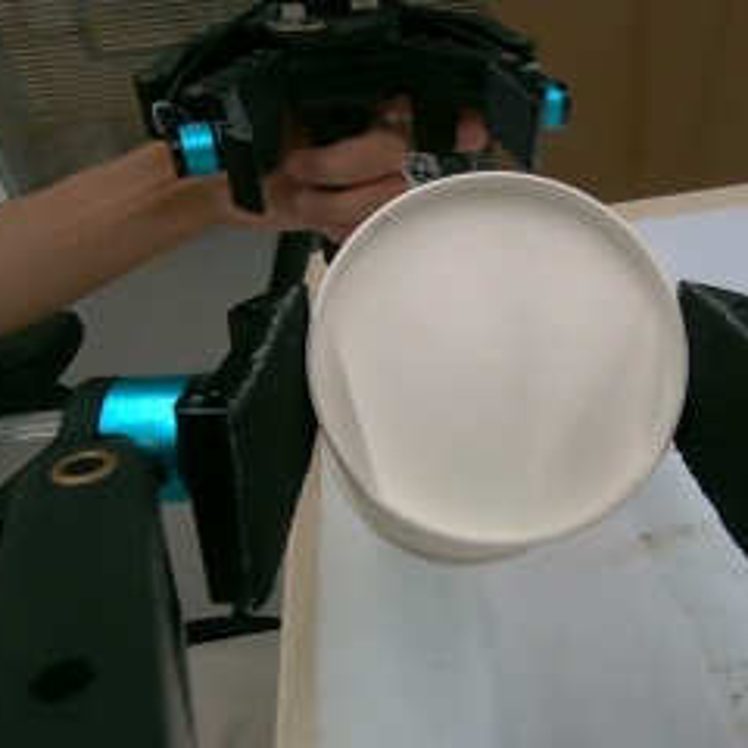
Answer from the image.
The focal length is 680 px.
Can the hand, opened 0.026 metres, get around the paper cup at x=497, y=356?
no
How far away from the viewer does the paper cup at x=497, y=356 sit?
about 103 millimetres
